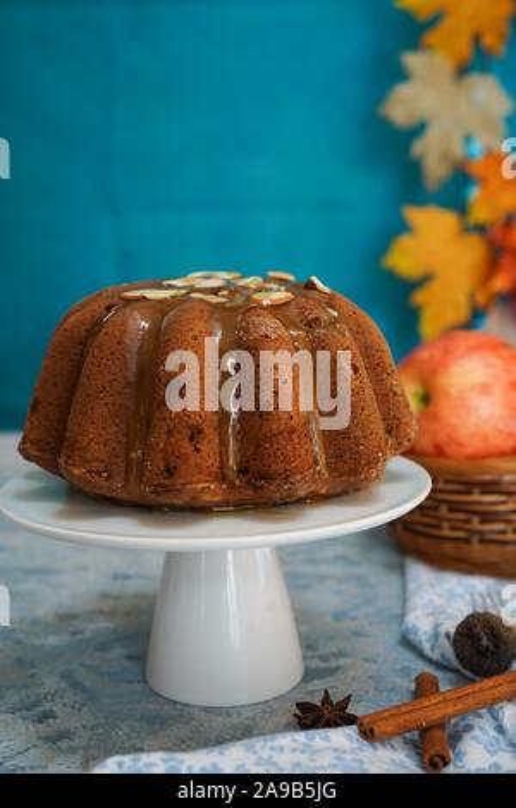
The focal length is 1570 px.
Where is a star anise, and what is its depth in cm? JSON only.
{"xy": [324, 714], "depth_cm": 68.3}
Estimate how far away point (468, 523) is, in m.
0.858
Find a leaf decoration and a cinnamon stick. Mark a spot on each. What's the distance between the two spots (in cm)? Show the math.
Leaf decoration: pixel (441, 267), depth ≈ 112.6 cm
Cinnamon stick: pixel (432, 734), depth ≈ 65.4 cm
Offset across the image ≈ 24.3 cm
Depth offset = 112.6 − 65.4 = 47.2 cm
Straight-line distance = √(offset across the image² + depth offset²) = √(24.3² + 47.2²) = 53.1 cm
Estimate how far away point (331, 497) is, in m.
0.711
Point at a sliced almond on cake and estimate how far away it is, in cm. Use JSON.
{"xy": [152, 294], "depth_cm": 71.9}
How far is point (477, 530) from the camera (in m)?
0.854
